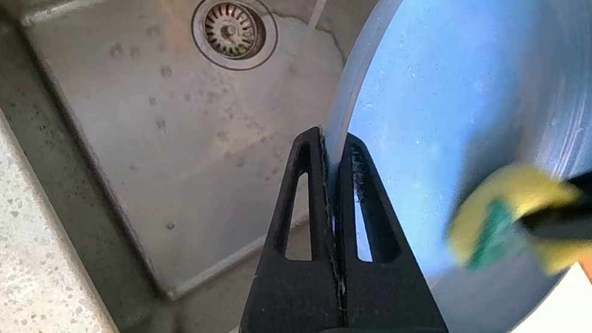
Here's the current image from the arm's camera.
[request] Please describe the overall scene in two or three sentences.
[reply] A black gripper holds the rim of a pale, bluish round dish over a wet stainless steel sink with a drain. At the right, a blurred yellow and green sponge is held against the dish by something dark. A speckled countertop is visible along the left edge.
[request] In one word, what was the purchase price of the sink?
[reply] Unknown
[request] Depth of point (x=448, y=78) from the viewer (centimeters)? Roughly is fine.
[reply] 17 centimetres.
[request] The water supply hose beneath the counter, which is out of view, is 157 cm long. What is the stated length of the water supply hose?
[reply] 157 cm
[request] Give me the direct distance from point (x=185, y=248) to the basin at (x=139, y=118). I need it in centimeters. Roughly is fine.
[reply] 17 centimetres.
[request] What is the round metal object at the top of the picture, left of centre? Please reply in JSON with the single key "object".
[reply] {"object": "sink drain"}
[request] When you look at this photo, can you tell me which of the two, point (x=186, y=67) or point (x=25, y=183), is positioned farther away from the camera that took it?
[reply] Point (x=186, y=67).
